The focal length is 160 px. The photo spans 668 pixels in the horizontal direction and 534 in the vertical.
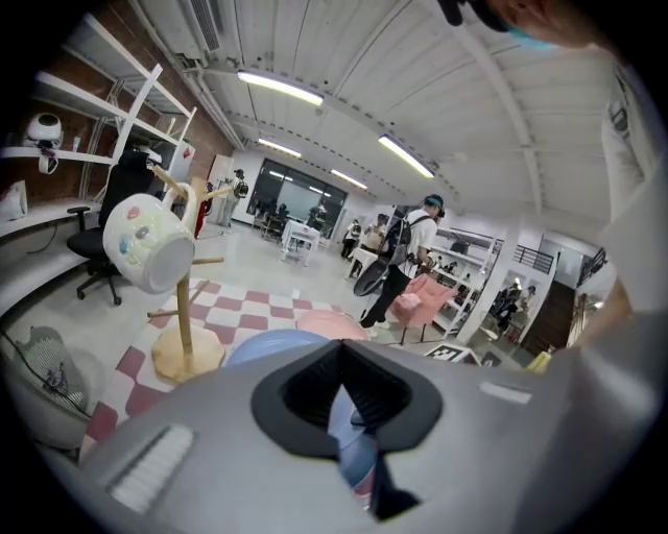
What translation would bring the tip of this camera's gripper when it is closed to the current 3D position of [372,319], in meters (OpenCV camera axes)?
(0.378, 0.536, 1.535)

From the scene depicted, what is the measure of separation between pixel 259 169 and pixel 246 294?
5.467m

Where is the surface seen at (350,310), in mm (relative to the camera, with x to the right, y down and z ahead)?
(188, 621, 2141)

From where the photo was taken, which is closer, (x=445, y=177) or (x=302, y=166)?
(x=445, y=177)

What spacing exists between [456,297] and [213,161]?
6586 millimetres

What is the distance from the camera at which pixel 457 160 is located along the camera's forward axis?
1.651 metres

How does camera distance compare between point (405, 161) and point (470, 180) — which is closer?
point (470, 180)

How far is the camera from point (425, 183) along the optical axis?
128.77 inches

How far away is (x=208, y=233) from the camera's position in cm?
273.5

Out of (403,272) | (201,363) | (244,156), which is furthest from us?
(244,156)

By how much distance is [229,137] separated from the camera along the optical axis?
3189 mm

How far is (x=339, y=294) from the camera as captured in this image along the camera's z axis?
252.5 centimetres

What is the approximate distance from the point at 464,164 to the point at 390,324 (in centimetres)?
296.6

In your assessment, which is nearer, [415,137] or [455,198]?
[415,137]

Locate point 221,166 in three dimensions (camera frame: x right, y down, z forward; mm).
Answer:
(-3138, -2728, 3307)

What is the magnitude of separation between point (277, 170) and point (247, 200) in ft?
4.592

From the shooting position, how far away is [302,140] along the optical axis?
3299 millimetres

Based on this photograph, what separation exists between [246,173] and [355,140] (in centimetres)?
365.2

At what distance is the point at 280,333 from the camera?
0.985 ft

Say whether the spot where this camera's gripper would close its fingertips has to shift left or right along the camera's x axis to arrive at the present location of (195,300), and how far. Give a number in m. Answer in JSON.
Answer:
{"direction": "left", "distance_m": 0.430}

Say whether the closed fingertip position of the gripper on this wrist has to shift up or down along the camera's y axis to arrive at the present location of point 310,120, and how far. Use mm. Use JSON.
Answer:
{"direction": "up", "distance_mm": 2982}

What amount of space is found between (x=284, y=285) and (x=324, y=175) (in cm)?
423.5

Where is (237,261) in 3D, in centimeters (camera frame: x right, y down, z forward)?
(-153.7, -7.1, 220.4)

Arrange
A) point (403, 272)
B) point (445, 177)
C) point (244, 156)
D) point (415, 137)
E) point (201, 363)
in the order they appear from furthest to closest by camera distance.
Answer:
1. point (244, 156)
2. point (445, 177)
3. point (415, 137)
4. point (403, 272)
5. point (201, 363)

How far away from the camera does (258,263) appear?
246.4 cm

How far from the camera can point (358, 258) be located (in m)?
3.182

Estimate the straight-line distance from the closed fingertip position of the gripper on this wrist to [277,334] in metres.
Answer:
0.243
